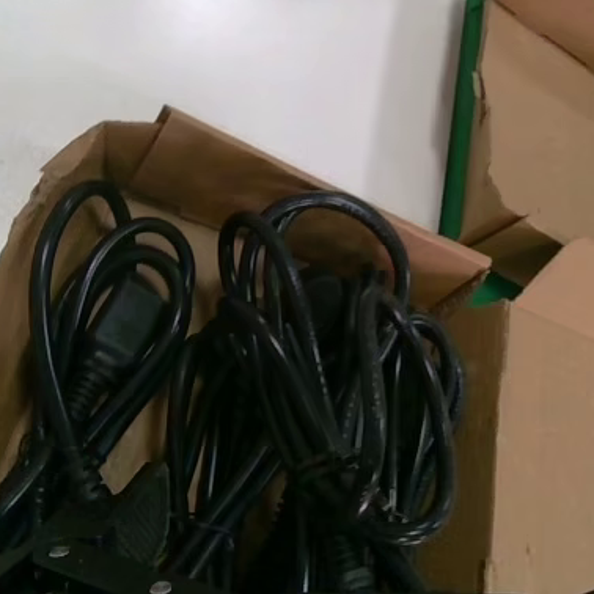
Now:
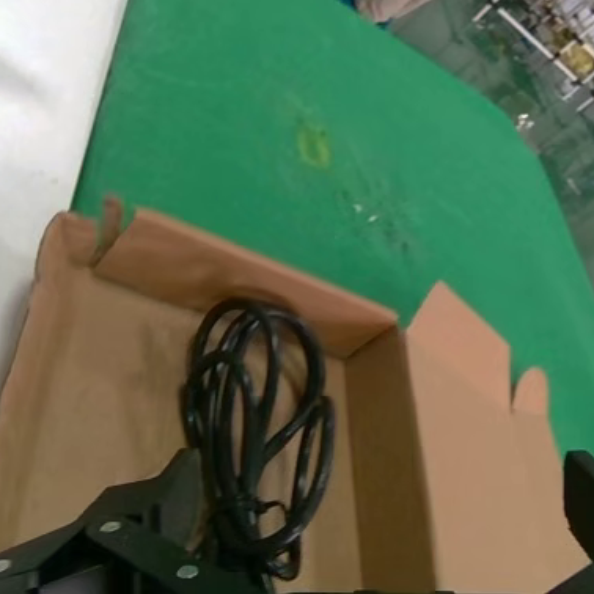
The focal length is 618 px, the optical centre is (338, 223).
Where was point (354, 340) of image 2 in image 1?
out of view
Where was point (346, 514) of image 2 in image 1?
out of view
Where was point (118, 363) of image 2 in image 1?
[509, 53]
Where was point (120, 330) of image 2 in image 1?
[508, 36]
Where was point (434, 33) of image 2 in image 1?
out of view
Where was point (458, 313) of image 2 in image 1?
out of view
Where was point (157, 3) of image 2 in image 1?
out of view
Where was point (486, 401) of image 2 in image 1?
out of view
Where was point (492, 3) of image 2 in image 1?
out of view
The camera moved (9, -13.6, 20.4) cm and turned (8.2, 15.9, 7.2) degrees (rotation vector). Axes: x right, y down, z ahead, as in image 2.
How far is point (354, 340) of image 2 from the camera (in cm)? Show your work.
In image 1: out of view, so can't triangulate
Estimated depth: about 38.9 cm
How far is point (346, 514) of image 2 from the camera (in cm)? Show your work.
In image 1: out of view, so can't triangulate
Estimated depth: about 34.1 cm
